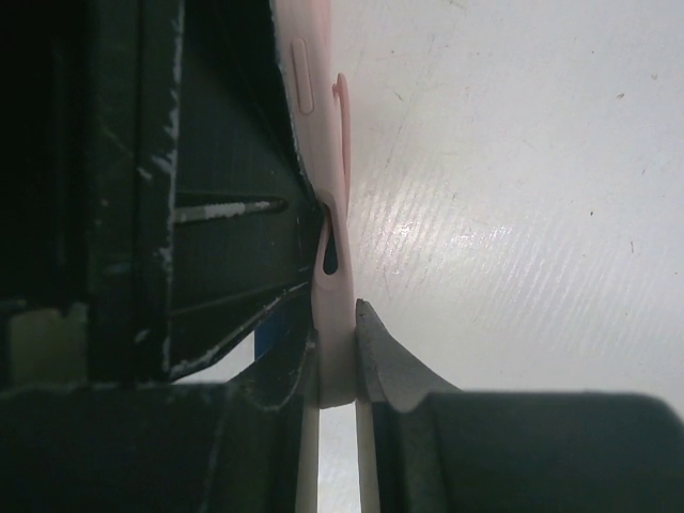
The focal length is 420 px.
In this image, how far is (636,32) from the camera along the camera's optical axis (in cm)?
17.6

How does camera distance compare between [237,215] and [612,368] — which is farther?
[612,368]

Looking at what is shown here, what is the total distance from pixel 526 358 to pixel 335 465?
106 millimetres

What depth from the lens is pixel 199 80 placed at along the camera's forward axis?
64mm

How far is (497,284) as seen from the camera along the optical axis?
193 millimetres

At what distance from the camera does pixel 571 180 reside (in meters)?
0.186

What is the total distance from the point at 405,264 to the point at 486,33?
0.103 m

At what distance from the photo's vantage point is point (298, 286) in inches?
4.34

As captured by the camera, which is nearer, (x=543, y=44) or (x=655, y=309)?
(x=543, y=44)

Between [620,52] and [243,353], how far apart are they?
21.1cm

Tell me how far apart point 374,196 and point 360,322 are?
0.253ft

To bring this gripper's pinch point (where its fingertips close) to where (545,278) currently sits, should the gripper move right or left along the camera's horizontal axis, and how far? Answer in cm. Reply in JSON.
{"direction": "right", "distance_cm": 9.6}

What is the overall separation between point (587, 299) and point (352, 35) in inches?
6.30

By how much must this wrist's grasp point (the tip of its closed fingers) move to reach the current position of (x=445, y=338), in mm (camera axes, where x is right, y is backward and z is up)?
(49, -47, -18)

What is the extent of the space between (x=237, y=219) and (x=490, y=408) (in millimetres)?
57

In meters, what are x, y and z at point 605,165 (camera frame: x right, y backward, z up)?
(0.118, -0.186, 0.044)

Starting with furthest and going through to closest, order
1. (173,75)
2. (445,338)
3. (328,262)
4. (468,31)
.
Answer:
(445,338), (468,31), (328,262), (173,75)

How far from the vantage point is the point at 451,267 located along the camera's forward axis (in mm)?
190

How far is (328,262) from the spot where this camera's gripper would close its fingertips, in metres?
0.041

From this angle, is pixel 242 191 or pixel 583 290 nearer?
pixel 242 191

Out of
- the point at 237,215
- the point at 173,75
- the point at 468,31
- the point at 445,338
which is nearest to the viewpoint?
the point at 173,75

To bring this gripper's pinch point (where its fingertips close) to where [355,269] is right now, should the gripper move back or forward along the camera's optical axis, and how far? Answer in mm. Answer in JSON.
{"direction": "forward", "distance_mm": 38}

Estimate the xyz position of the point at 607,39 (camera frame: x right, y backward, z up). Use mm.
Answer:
(113, -176, 95)

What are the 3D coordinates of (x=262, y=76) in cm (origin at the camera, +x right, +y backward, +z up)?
(-1.5, -7.9, 3.5)

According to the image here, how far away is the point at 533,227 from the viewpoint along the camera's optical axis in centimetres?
18.9

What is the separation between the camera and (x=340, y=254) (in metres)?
0.111

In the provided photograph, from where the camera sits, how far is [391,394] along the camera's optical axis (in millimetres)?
71
